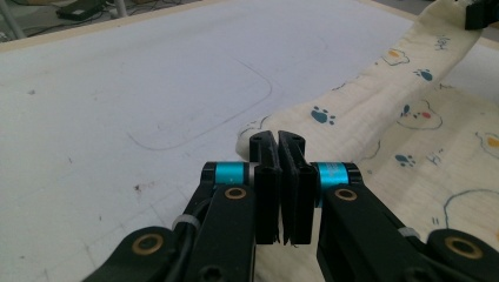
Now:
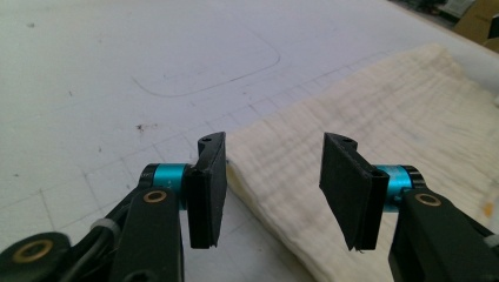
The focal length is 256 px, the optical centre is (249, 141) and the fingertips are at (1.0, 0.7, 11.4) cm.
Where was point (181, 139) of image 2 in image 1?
[178, 195]
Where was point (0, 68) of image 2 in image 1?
[4, 143]
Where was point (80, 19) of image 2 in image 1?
[77, 78]
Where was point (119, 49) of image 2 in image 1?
[114, 105]
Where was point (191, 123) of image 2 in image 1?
[187, 176]
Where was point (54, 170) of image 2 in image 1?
[58, 247]
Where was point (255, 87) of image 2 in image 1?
[249, 126]
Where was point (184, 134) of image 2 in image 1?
[180, 189]
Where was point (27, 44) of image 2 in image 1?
[29, 113]
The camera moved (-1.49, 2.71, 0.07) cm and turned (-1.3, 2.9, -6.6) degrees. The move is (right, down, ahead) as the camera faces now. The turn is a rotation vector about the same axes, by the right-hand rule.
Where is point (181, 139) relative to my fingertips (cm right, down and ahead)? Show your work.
In image 1: (178, 195)
Lens distortion: small
With the camera's turn undone = (178, 195) rotated by (1.3, -2.9, 6.6) degrees = (159, 180)
Disparity in y = 180 - 139 = 41 px
Pixels from centre = 180 - 141 = 39 px
Depth = (focal length × move down - pixels from centre × move ahead) / disparity = (256 × 2.71 - 39 × 0.07) / 41 = (693.76 - 2.73) / 41 = 691.03 / 41 = 16.9 cm
Right of the camera = (x - centre x) × depth / focal length = (181 - 249) × 16.9 / 256 = -4.5 cm
Down from the camera = (y - centre y) × depth / focal length = (139 - 141) × 16.9 / 256 = -0.1 cm
Offset = (right, down, depth) - fingertips = (-4.5, -0.1, 16.9) - (1.0, 0.7, 11.4) = (-5.5, -0.8, 5.5) cm
Is that point where the fingertips would close? no
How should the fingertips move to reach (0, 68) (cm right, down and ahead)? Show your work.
In image 1: (4, 143)
Lens distortion: small
With the camera's turn undone = (4, 143) rotated by (1.3, -2.9, 6.6) degrees = (-21, 107)
Disparity in y = 107 - 68 = 39 px
Pixels from centre = 107 - 141 = -34 px
Depth = (focal length × move down - pixels from centre × move ahead) / disparity = (256 × 2.71 - (-34) × 0.07) / 39 = (693.76 - (-2.38)) / 39 = 696.14 / 39 = 17.8 cm
Right of the camera = (x - centre x) × depth / focal length = (0 - 249) × 17.8 / 256 = -17.3 cm
Down from the camera = (y - centre y) × depth / focal length = (68 - 141) × 17.8 / 256 = -5.1 cm
Offset = (right, down, depth) - fingertips = (-17.3, -5.1, 17.8) - (1.0, 0.7, 11.4) = (-18.3, -5.8, 6.4) cm
Is that point where the fingertips would close? no
